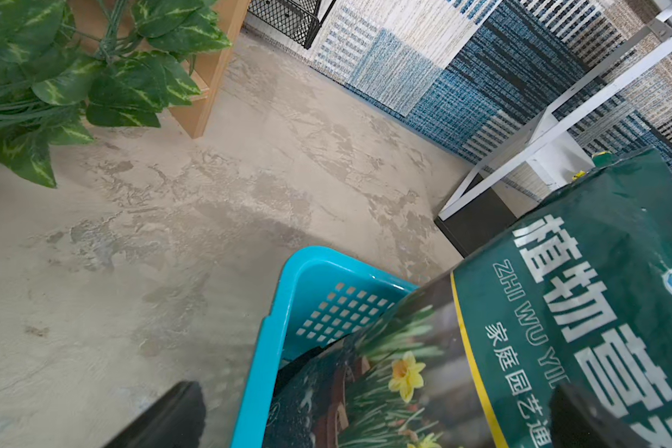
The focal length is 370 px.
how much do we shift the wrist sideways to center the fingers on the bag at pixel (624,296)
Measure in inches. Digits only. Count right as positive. +4.9
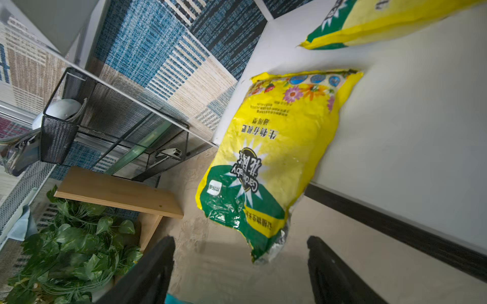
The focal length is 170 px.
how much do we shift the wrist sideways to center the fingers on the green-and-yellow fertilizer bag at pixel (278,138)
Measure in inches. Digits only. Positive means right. +1.0
